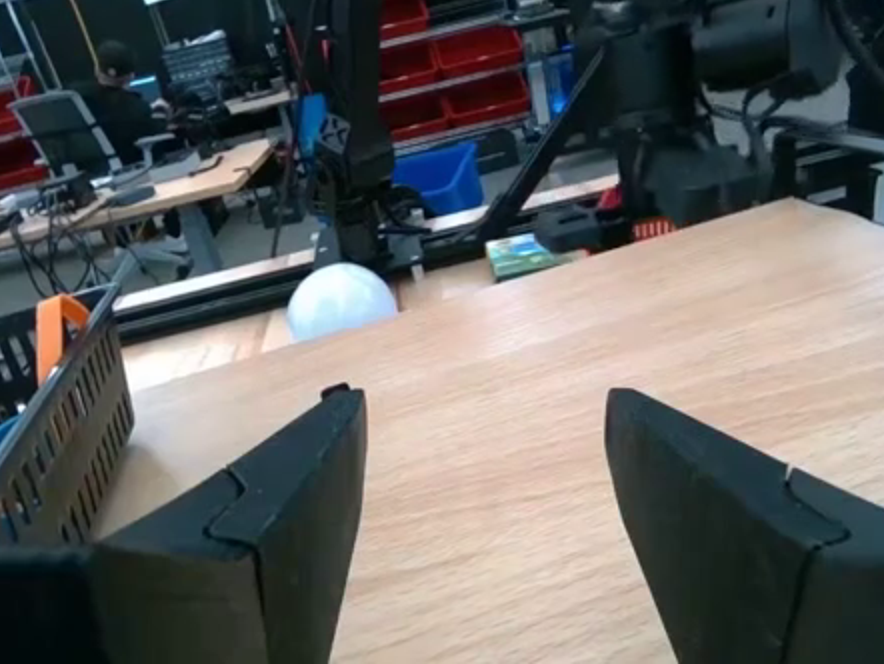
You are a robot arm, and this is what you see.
(1) Based on this wrist cam shot, is the pale wooden board at (859,345) left of where the TCP is now? Return a boolean.
Solution: False
(2) After a 200 millimetres push forward along its pointing axis, is the end effector still shy of the pale wooden board at (859,345)? Return a boolean.
Solution: False
